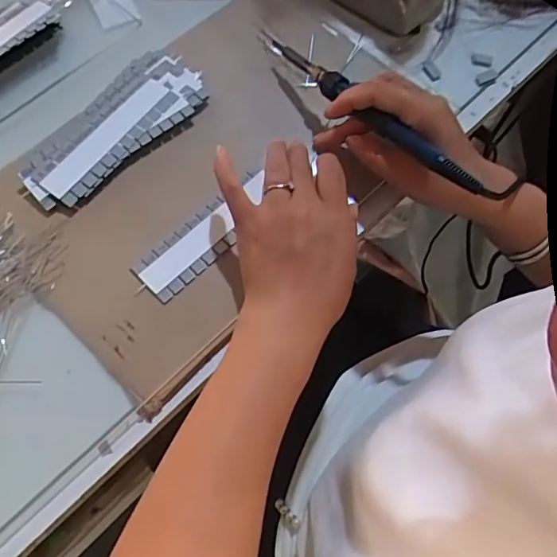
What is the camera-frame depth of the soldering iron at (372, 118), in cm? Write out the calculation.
Opposite edges: (262, 35), (482, 192)
Actual size across the view: about 20.4 cm
Size in the image = sqrt((482 - 262)^2 + (192 - 35)^2) = 270 px
Focal length: about 540 px
Distance = focal length * actual size / size in the image = 540 * 20.4 / 270 = 40.8 cm
